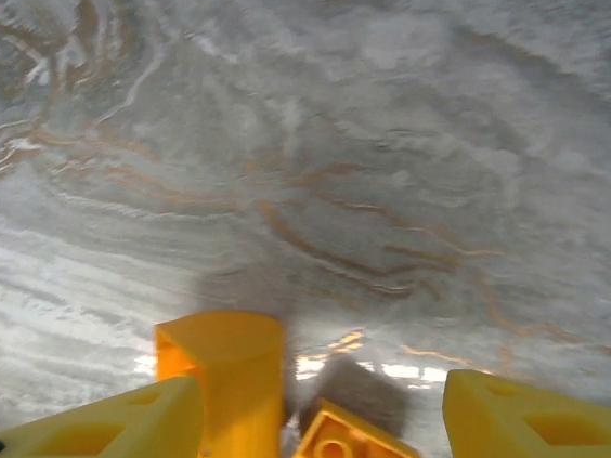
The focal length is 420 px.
depth reading for the point at 158,190 = 5.1 inches
the point at 584,213 distance to camera = 4.6 inches
camera-to-point at 30,298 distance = 5.6 inches
depth to the point at 583,223 = 4.6 inches
the point at 540,352 z distance from camera = 4.8 inches
distance camera to the point at 384,394 = 5.2 inches
the point at 223,297 depth value = 5.2 inches
